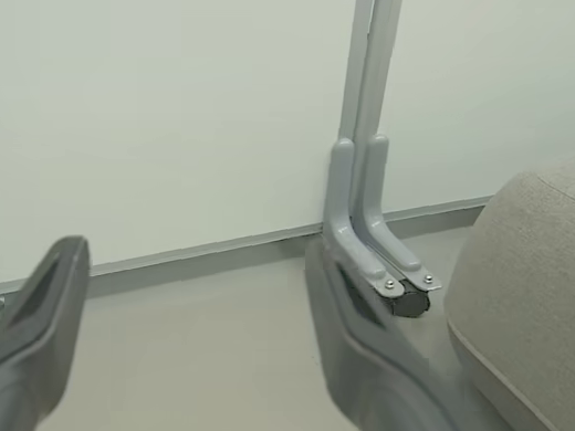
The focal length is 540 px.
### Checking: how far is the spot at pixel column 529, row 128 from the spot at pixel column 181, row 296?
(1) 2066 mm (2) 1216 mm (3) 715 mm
3

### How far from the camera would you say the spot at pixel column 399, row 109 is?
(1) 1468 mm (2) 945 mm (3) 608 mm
2

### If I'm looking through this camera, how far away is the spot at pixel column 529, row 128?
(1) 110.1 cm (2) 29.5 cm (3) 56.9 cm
1

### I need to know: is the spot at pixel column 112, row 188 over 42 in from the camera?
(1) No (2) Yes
1

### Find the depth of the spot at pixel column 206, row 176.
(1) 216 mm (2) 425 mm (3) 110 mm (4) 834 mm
4

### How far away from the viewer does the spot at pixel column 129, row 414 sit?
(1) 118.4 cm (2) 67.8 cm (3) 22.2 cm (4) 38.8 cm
2

